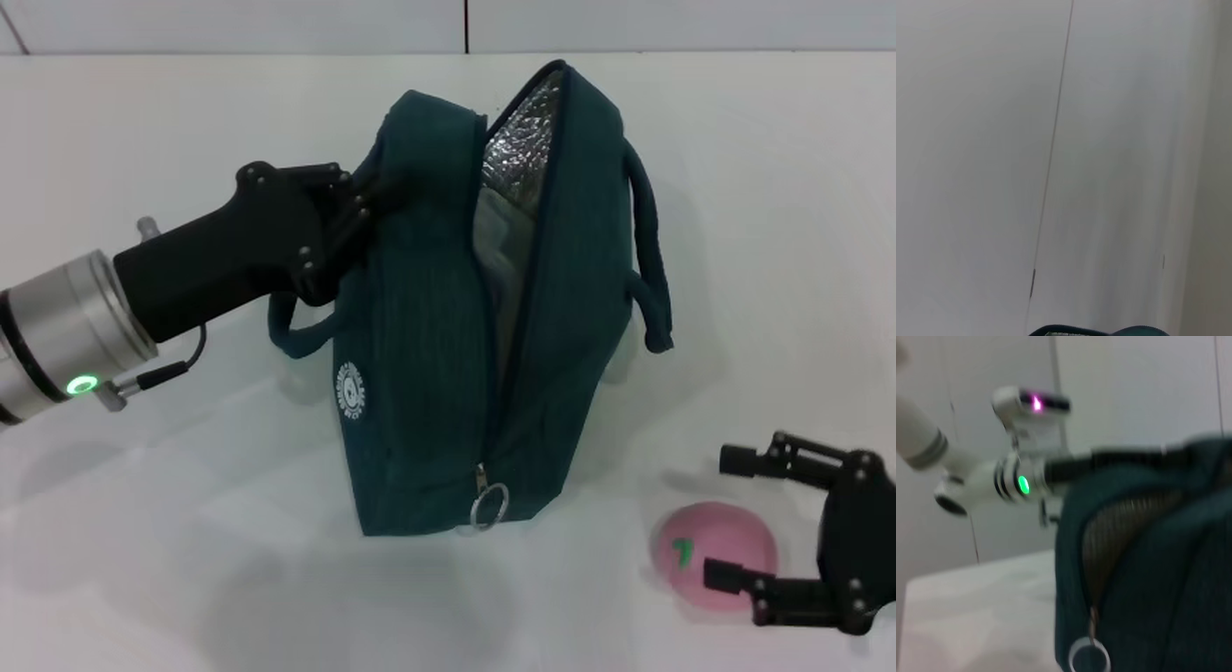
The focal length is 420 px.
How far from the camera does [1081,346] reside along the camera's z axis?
133.3 centimetres

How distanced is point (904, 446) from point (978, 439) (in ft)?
3.50

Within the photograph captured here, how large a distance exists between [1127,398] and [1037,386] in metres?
0.56

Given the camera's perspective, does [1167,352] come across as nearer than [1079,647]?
No

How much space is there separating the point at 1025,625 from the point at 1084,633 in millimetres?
269

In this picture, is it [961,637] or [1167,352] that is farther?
[1167,352]

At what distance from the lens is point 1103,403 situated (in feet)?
4.01

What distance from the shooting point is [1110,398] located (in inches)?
46.64

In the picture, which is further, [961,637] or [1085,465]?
[961,637]

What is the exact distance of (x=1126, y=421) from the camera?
1.09 meters

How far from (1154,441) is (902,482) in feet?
3.06

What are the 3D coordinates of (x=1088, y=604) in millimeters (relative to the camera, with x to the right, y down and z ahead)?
(18, 71, 301)

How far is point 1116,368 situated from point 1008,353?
56.2cm

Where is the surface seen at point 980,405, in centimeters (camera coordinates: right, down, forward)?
(-29.9, -35.4, 151.2)

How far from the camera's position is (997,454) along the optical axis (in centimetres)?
154.9

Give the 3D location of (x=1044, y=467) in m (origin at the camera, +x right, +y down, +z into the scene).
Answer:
(-0.020, -0.039, 0.443)

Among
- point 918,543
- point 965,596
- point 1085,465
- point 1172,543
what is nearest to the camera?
point 1172,543

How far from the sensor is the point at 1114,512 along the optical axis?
0.30 m

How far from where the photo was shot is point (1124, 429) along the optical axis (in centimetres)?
110.9

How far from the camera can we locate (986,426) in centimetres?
152.7

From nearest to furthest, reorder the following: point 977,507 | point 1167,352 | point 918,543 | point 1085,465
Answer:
point 1085,465 → point 977,507 → point 1167,352 → point 918,543

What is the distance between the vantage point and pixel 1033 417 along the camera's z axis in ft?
1.58

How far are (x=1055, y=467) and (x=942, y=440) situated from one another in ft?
0.53
